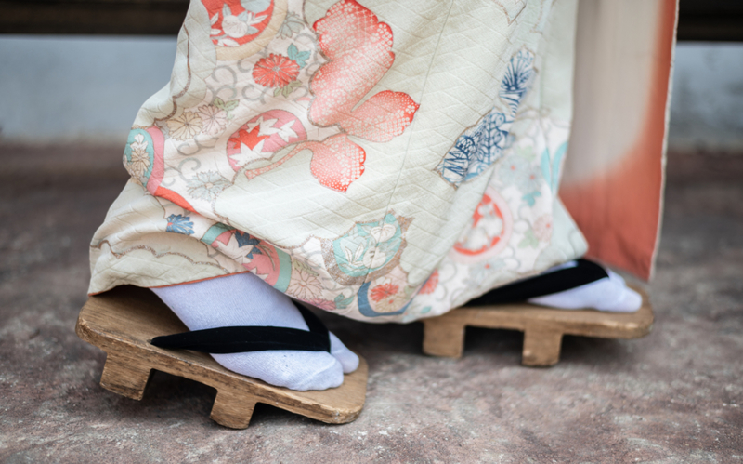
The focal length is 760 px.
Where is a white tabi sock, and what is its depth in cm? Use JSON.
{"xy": [257, 311], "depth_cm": 59.8}
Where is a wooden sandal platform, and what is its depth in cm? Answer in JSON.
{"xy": [234, 391], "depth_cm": 57.7}
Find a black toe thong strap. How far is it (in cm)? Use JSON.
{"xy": [252, 338], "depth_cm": 57.8}
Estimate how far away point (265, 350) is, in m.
0.58
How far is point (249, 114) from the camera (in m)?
0.57
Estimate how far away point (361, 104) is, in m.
0.58
